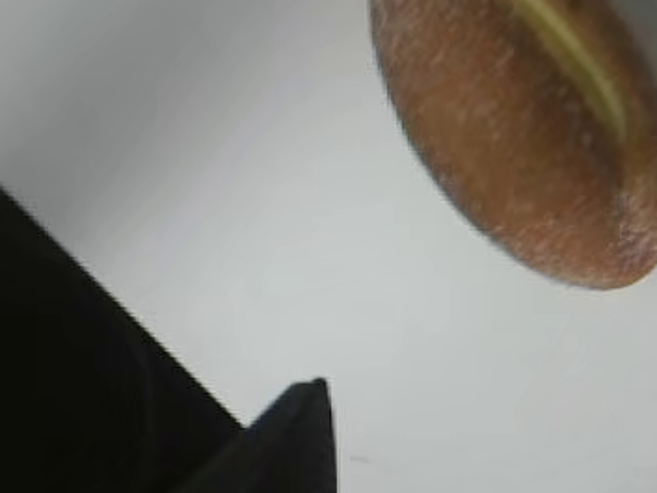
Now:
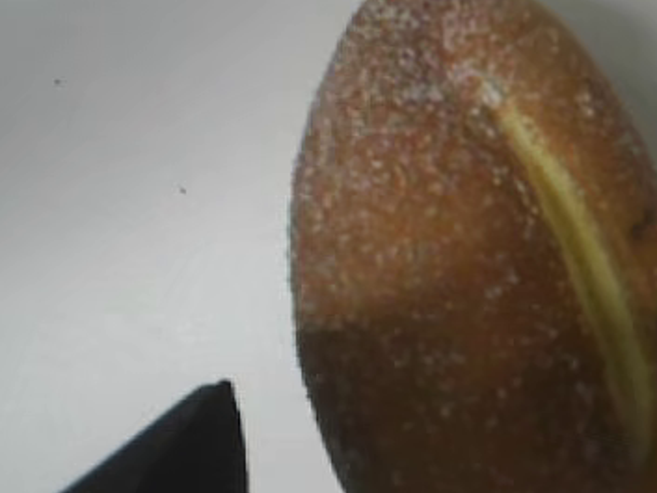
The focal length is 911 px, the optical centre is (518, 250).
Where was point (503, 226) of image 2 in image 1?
[496, 24]
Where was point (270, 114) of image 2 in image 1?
[344, 25]
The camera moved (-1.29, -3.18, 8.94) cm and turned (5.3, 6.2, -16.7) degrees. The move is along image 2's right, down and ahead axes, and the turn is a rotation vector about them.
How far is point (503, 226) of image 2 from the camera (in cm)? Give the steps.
Match in image 1: (496, 24)
Lens distortion: small
With the camera's turn undone = (496, 24) rotated by (-5.3, -6.2, 16.7) degrees = (453, 99)
Parallax in y = 99 - 226 = -127 px
Pixels from centre = 99 - 250 = -151 px
Depth = (focal length × move down - pixels from centre × move ahead) / parallax = (911 × (-3.18) - (-151) × 8.94) / (-127) = (-2896.98 - (-1349.94)) / (-127) = -1547.04 / (-127) = 12.2 cm
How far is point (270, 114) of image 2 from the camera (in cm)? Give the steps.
Match in image 1: (344, 25)
Lens distortion: small
With the camera's turn undone = (344, 25) rotated by (-5.3, -6.2, 16.7) degrees = (306, 53)
Parallax in y = 53 - 114 = -61 px
Pixels from centre = 53 - 250 = -197 px
Depth = (focal length × move down - pixels from centre × move ahead) / parallax = (911 × (-3.18) - (-197) × 8.94) / (-61) = (-2896.98 - (-1761.18)) / (-61) = -1135.8 / (-61) = 18.6 cm
